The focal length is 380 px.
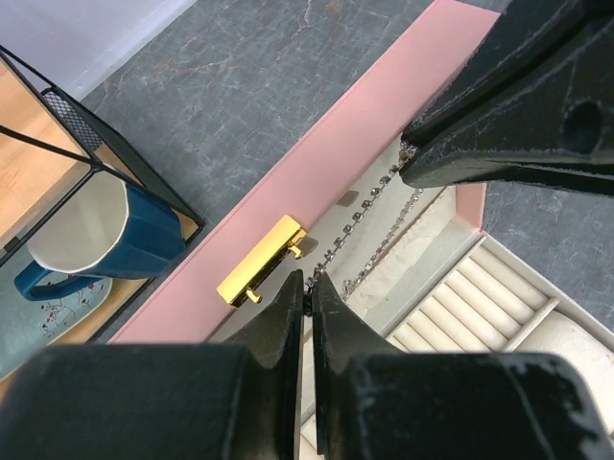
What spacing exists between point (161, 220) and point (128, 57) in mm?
272

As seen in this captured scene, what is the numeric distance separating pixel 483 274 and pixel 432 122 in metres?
0.197

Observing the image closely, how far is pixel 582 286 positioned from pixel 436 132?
30.0 cm

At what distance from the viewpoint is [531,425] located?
3.0 cm

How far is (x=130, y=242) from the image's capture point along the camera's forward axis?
27.2 cm

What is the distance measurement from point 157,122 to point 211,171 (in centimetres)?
9.5

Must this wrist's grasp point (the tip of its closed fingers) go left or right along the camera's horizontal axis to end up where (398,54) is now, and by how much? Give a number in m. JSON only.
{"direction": "right", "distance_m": 0.031}

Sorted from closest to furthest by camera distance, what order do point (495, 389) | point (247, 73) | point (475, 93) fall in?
point (495, 389)
point (475, 93)
point (247, 73)

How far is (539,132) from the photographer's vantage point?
64 millimetres

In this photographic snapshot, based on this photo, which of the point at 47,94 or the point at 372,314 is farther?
the point at 47,94

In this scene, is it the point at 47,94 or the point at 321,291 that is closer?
the point at 321,291

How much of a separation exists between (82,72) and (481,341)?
0.520 m

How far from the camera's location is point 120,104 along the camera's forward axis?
1.446 ft

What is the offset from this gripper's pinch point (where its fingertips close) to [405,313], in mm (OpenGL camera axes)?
(68, -41, -121)

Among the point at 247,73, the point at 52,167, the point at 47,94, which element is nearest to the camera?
the point at 52,167

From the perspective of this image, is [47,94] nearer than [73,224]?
No

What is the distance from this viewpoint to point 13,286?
0.376 meters

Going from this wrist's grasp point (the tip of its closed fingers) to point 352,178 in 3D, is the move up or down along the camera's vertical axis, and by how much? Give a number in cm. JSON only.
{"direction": "up", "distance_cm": 3.5}

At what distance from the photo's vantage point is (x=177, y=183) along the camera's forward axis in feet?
1.326

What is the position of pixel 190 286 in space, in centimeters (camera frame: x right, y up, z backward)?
(-4.0, -1.8, -12.3)

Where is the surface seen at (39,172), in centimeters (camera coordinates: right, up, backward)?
(-16.8, 3.7, -22.9)

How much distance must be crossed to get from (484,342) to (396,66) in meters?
0.209

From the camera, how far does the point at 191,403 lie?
3.2cm

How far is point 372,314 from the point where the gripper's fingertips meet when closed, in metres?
0.132

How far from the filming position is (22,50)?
15.77 inches

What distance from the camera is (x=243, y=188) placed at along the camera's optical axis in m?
0.391

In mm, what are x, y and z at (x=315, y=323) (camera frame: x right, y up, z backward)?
(1, -23, -92)
